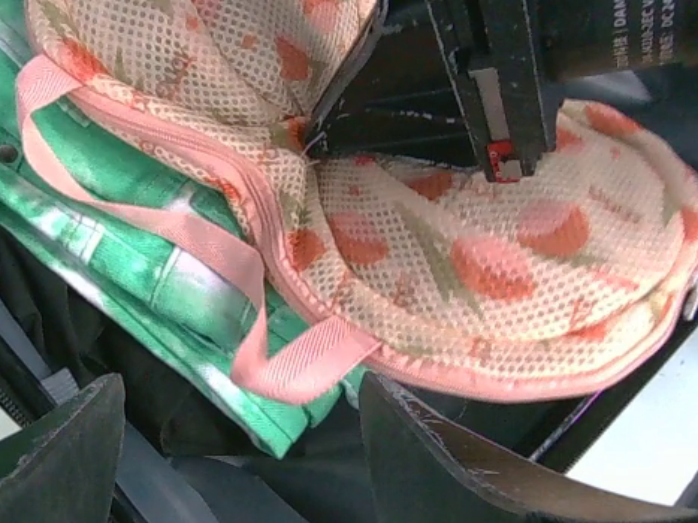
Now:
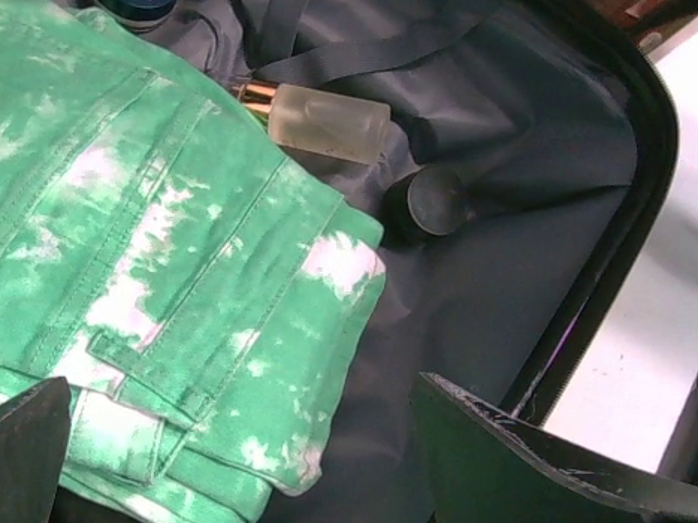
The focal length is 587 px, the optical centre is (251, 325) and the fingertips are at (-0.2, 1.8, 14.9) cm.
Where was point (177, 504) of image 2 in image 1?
[248, 384]
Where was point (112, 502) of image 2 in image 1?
[184, 367]
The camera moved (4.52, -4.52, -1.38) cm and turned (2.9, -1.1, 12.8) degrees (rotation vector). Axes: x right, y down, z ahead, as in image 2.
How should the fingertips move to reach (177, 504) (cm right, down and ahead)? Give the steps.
In image 1: (248, 384)
Lens distortion: small
Without the rotation = (248, 384) rotated by (-2.9, 1.1, -12.8) degrees = (276, 412)
Disparity in x = 276 − 177 = 99 px
Pixels from centre = 276 − 251 = 25 px
Depth = (focal length × move right − pixels from centre × move ahead) / disparity = (587 × 4.52 − 25 × (-1.38)) / 99 = (2653.24 − (-34.5)) / 99 = 2687.74 / 99 = 27.1 cm
Right of the camera = (x − centre x) × depth / focal length = (177 − 251) × 27.1 / 587 = -3.4 cm
Down from the camera = (y − centre y) × depth / focal length = (504 − 325) × 27.1 / 587 = 8.3 cm
Offset = (right, down, depth) − fingertips = (-3.4, 8.3, 27.1) − (-0.2, 1.8, 14.9) = (-3.2, 6.5, 12.2) cm
Between the fingers? no
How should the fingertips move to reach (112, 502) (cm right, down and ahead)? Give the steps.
In image 1: (184, 367)
Lens distortion: small
Without the rotation = (184, 367) rotated by (-2.9, 1.1, -12.8) degrees = (209, 409)
Disparity in x = 209 − 112 = 97 px
Pixels from centre = 209 − 251 = -42 px
Depth = (focal length × move right − pixels from centre × move ahead) / disparity = (587 × 4.52 − (-42) × (-1.38)) / 97 = (2653.24 − 57.96) / 97 = 2595.28 / 97 = 26.8 cm
Right of the camera = (x − centre x) × depth / focal length = (112 − 251) × 26.8 / 587 = -6.3 cm
Down from the camera = (y − centre y) × depth / focal length = (502 − 325) × 26.8 / 587 = 8.1 cm
Offset = (right, down, depth) − fingertips = (-6.3, 8.1, 26.8) − (-0.2, 1.8, 14.9) = (-6.1, 6.3, 11.9) cm
Between the fingers? no
